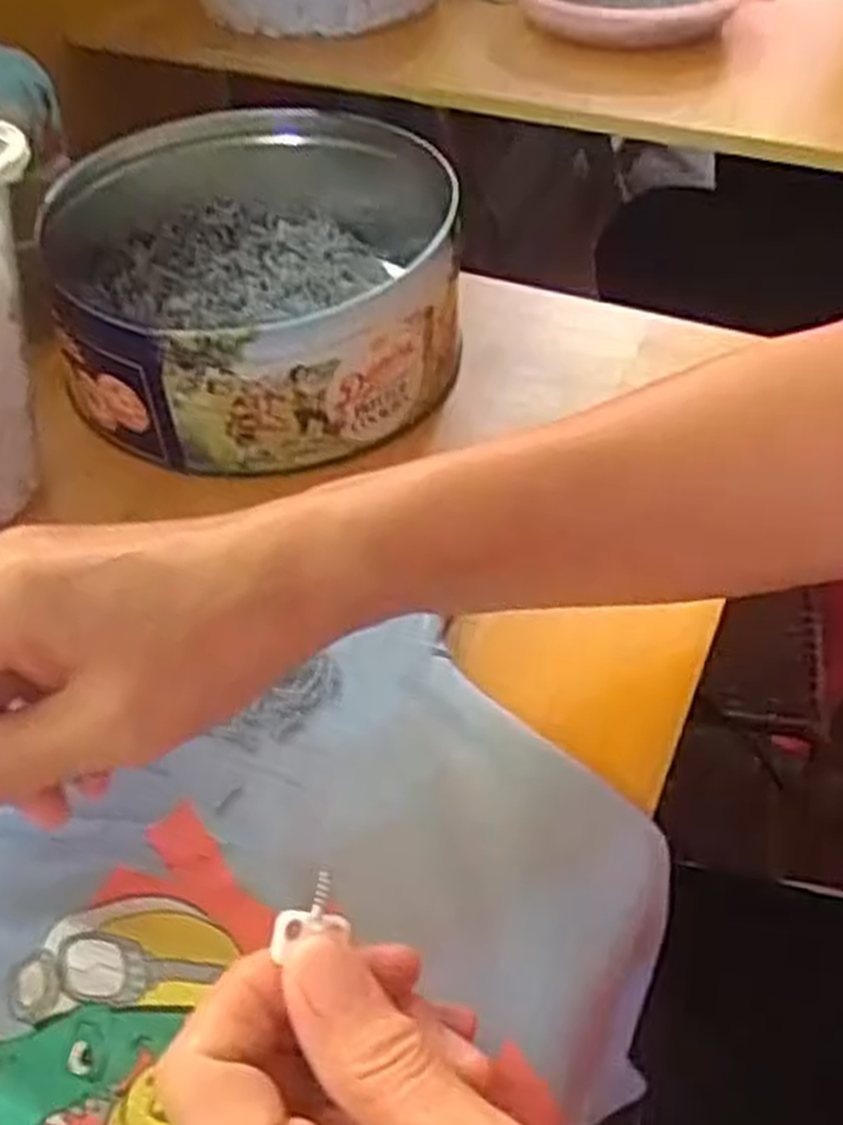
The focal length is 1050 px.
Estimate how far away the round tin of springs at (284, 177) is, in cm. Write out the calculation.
Opposite edges: (47, 289), (457, 289)
Physical span ≈ 19.4 cm
Span in pixels = 457 − 47 = 410 px
Depth = focal length × physical span ÷ span in pixels = 1050 × 19.4 ÷ 410 = 49.7 cm
